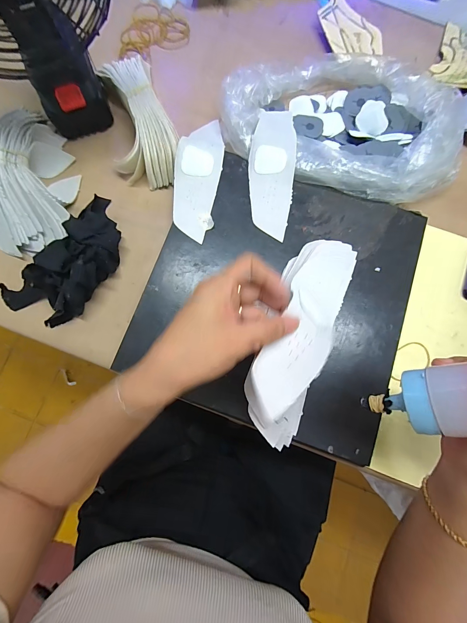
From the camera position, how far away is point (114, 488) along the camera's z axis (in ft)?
1.311

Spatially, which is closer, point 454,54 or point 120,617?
point 120,617

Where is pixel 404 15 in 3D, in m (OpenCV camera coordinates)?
(0.275, -0.477, 0.457)

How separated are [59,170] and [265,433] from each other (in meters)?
0.427

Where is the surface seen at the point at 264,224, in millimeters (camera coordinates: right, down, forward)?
(39, -107, 349)

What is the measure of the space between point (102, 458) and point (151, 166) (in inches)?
13.08

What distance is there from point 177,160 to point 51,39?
17.3 cm

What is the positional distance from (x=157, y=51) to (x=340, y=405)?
21.93 inches

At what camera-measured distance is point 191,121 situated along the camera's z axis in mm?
401

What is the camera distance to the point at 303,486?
45.8cm

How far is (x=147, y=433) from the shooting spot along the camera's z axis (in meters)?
0.444

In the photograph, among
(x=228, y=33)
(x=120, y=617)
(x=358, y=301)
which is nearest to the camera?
(x=120, y=617)

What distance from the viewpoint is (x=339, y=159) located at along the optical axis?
0.340 metres

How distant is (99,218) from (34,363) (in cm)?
100.0

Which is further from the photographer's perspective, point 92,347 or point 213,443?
point 213,443

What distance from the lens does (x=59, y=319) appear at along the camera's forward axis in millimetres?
338

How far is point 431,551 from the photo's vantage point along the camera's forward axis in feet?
0.797

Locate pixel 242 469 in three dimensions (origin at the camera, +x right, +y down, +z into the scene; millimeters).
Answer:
(15, 248, 447)

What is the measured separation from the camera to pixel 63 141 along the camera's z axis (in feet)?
1.299

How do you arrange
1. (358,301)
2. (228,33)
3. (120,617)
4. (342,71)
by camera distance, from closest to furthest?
(120,617)
(358,301)
(342,71)
(228,33)

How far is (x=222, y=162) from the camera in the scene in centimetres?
36.3

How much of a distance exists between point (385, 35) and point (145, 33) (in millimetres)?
375
